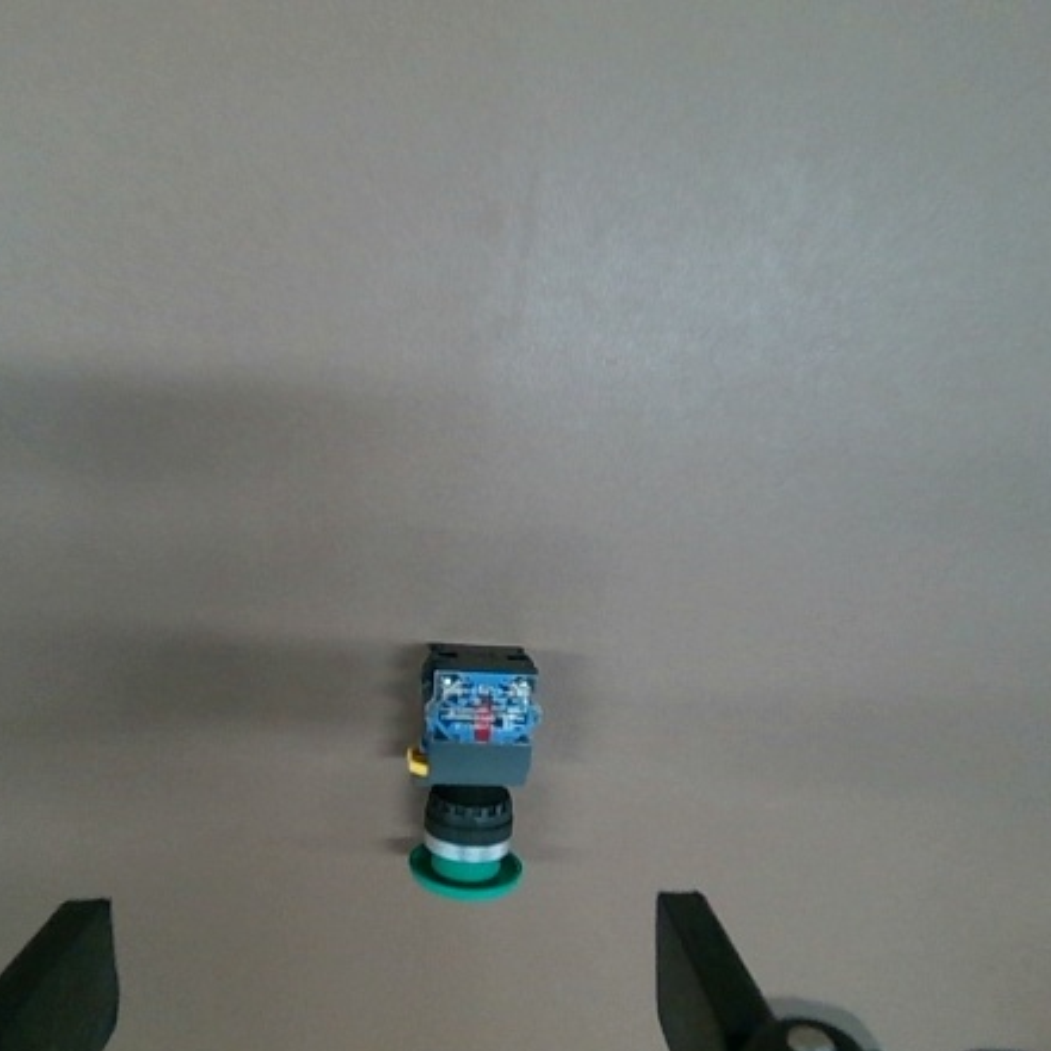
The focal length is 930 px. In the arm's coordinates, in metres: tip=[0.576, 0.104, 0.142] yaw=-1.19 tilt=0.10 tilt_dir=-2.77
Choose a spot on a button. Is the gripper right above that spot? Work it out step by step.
Button: pixel (473, 739)
Spot straight below the gripper: (409, 659)
Offset right in the picture ≈ 0.019 m
Offset up in the picture ≈ -0.017 m
Picture right, in the arm's axes = (cos(yaw), sin(yaw)) = (cos(-1.19), sin(-1.19)) = (0.372, -0.928)
Picture up, in the arm's axes = (-sin(yaw), cos(yaw)) = (0.928, 0.372)
Move = offset right × picture right + offset up × picture up = 0.019 × (0.372, -0.928) + (-0.017) × (0.928, 0.372) = (-0.009, -0.024) m
Goal = tip + move = (0.576, 0.104) + (-0.009, -0.024) = (0.567, 0.080) m
Distance to move = √((-0.009)² + (-0.024)²) = 0.026 m
Lined up (within 0.02 m)? 0.026 ≥ 0.02, so no
